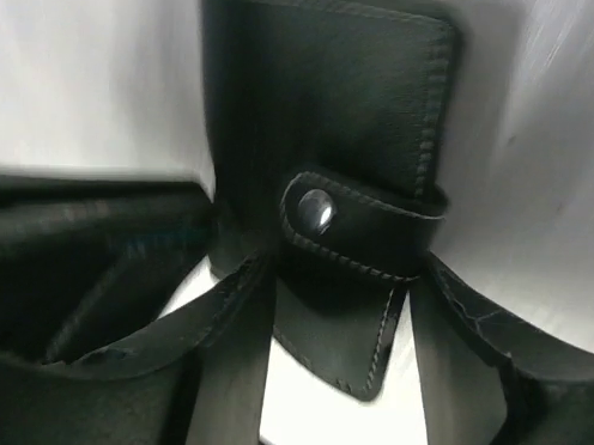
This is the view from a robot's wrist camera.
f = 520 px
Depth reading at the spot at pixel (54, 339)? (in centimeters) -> 13.9 cm
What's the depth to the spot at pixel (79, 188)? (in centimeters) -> 15.1 cm
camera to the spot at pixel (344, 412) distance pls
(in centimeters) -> 20.2 cm
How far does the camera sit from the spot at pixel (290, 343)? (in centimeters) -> 17.0 cm
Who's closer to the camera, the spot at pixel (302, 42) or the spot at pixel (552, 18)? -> The spot at pixel (552, 18)
